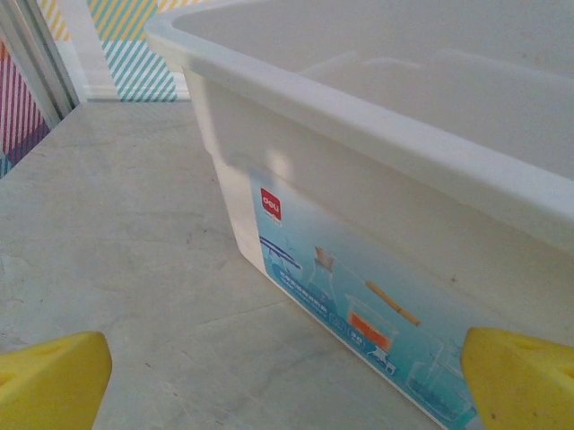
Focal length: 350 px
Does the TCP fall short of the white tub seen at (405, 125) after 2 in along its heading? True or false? False.
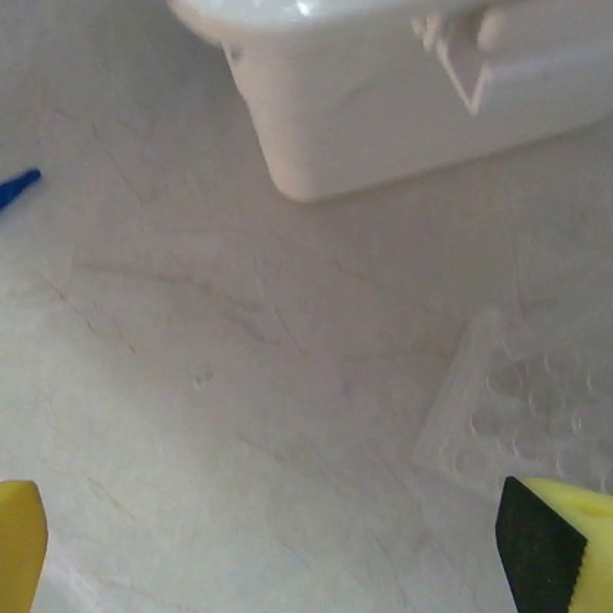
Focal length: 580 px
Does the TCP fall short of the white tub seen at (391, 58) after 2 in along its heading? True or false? True.
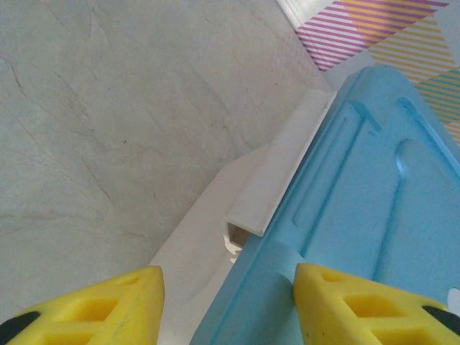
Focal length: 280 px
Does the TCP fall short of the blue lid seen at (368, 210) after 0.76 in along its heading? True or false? True.
